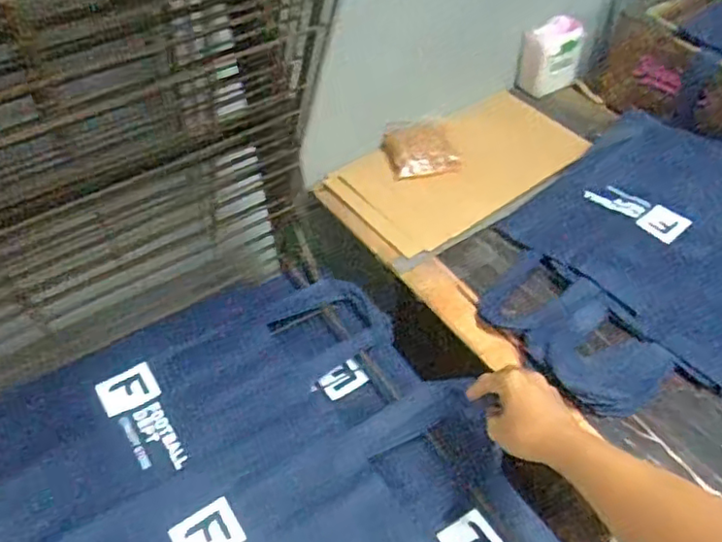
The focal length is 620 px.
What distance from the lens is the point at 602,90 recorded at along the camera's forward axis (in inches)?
42.88

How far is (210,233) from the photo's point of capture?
0.800 m

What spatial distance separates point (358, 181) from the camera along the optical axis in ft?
3.267

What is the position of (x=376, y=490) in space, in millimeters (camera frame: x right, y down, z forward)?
(15, 227, 637)

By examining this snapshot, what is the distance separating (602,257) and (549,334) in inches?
6.19

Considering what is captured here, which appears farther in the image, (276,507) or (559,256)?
(559,256)

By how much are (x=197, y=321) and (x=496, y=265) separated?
418 mm

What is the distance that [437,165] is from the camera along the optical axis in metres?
0.999

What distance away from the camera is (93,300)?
0.762 metres

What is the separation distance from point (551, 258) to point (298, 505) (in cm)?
49.0

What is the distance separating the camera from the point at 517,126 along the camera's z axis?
3.389ft

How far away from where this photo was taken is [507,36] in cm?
113.3

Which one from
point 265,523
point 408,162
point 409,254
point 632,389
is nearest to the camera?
point 265,523

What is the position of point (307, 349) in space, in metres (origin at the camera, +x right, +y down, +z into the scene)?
(-0.067, 0.097, 0.770)

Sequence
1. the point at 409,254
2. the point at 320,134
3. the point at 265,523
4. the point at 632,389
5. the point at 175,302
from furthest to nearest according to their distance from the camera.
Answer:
the point at 320,134
the point at 409,254
the point at 175,302
the point at 632,389
the point at 265,523

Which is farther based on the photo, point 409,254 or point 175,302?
point 409,254

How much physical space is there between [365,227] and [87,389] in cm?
44.0

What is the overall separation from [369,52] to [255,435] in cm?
73.6

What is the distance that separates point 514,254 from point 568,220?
0.107 metres

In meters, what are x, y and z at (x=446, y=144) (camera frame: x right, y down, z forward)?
(0.140, -0.205, 1.026)

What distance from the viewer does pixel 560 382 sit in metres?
0.742

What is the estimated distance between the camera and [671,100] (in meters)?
0.994

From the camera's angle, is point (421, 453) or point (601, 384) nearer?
point (421, 453)
